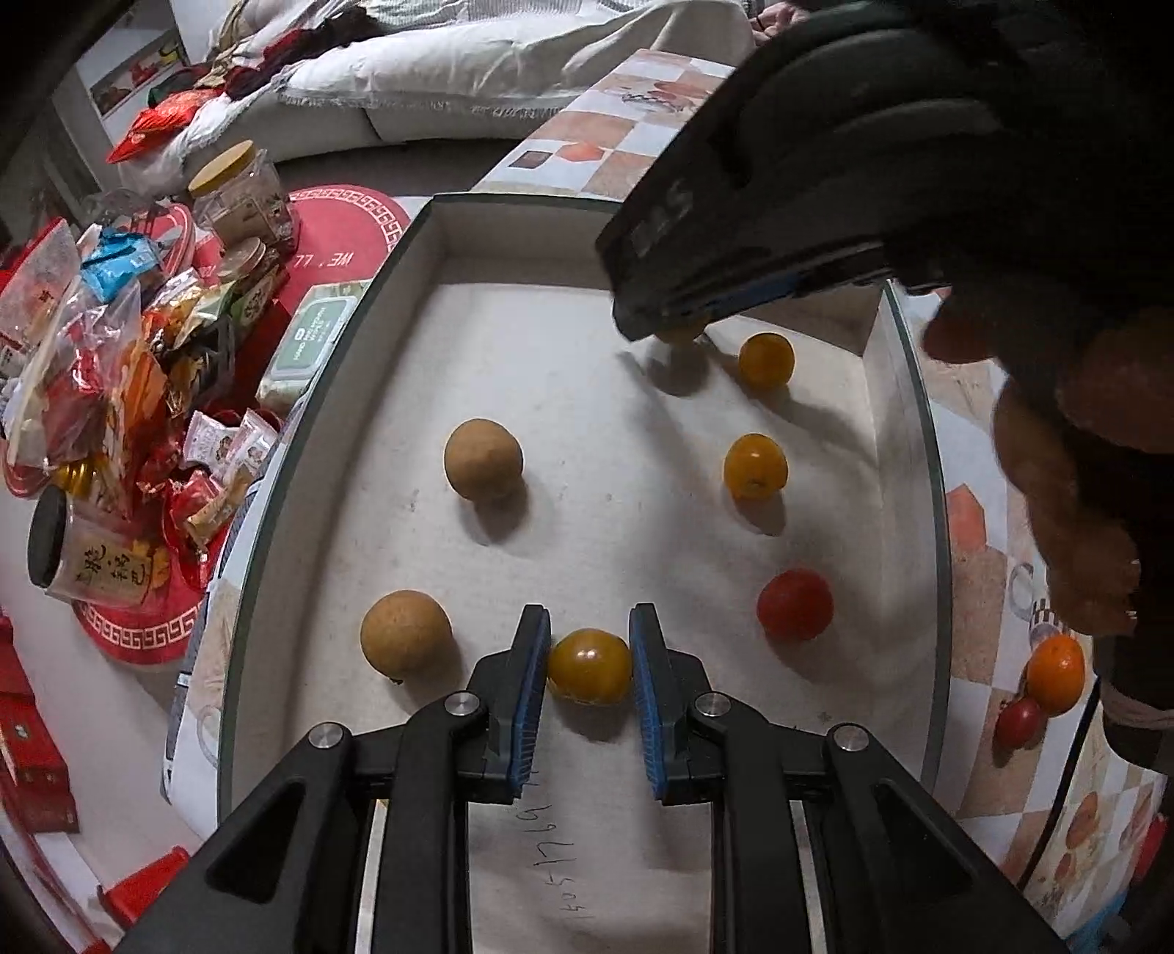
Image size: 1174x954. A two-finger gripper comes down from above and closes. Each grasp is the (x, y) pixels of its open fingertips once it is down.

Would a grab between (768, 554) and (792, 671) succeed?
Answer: Yes

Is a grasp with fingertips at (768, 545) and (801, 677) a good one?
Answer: Yes

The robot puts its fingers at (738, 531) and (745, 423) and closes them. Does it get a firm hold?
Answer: Yes

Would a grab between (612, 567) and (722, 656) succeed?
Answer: No

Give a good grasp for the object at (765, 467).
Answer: [[701, 434], [795, 519]]

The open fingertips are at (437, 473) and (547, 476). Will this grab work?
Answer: Yes

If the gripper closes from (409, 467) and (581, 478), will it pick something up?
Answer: Yes

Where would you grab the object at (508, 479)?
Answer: [[425, 503], [555, 447]]

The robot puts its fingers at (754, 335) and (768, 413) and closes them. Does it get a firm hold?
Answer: Yes

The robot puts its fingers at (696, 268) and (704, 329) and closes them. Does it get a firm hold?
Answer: No

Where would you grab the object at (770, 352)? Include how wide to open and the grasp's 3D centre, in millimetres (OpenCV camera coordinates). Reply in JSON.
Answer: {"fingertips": [[699, 366], [817, 385]], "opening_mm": 51, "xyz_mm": [65, -48, 161]}

